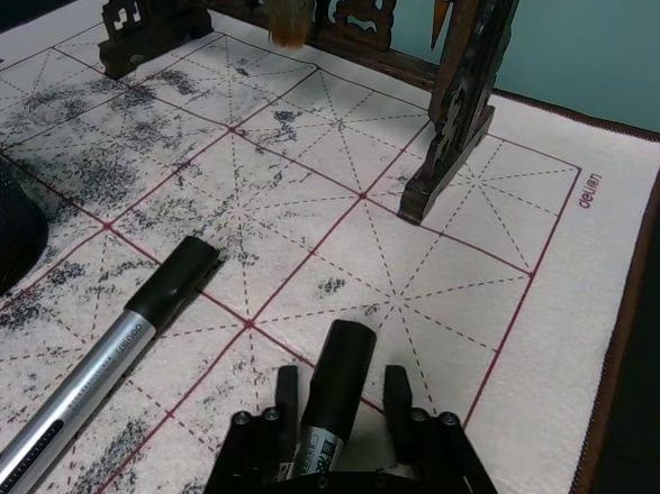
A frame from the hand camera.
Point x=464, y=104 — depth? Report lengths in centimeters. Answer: 21.4 cm.
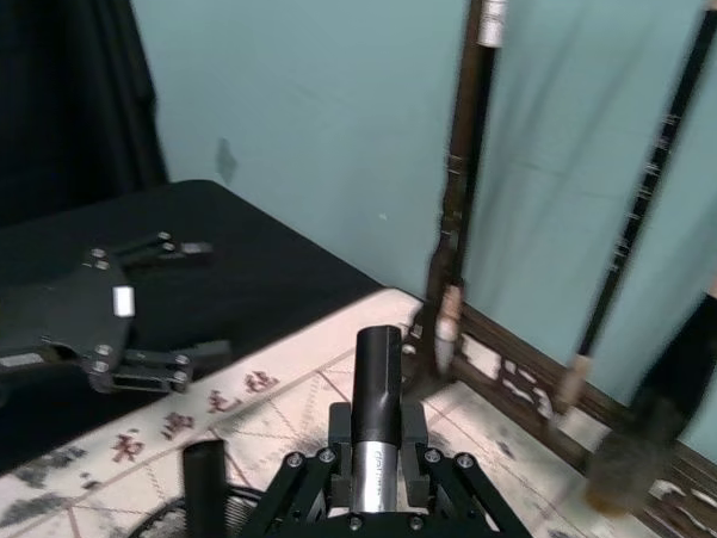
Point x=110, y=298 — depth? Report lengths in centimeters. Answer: 27.3 cm.
